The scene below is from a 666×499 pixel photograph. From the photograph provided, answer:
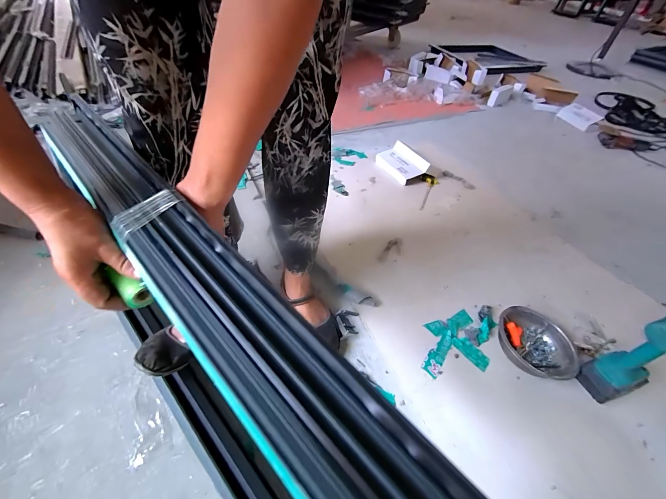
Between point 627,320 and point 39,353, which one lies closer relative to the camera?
point 39,353

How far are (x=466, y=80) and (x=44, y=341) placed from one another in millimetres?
2391

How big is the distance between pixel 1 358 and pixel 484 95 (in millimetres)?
2520

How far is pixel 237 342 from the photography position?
0.23 metres

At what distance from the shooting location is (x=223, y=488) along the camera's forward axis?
1.524 feet

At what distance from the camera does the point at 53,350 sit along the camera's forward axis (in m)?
0.69

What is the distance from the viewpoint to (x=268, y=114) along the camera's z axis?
29.6cm

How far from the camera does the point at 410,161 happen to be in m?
1.24

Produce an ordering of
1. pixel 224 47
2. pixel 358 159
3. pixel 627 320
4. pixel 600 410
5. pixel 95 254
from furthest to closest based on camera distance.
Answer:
pixel 358 159 > pixel 627 320 > pixel 600 410 > pixel 95 254 > pixel 224 47

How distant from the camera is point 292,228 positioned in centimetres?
62.0

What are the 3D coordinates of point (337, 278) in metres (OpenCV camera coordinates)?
(0.013, 0.080, 0.814)

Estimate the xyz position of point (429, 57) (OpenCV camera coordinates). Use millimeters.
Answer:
(775, -1531, 2367)

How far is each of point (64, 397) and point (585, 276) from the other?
54.21 inches

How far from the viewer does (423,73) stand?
86.86 inches

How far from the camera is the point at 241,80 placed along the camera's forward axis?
0.894 ft

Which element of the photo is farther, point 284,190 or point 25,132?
point 284,190

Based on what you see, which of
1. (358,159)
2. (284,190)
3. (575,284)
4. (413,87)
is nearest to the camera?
(284,190)

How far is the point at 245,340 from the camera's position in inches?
9.02

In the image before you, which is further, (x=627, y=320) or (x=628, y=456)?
(x=627, y=320)

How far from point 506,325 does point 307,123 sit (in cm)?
66.2

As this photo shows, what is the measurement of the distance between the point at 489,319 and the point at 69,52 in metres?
2.81

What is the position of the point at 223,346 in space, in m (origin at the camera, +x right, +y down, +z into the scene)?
(-0.085, 0.075, 0.229)

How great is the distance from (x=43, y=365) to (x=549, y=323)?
1.20 m
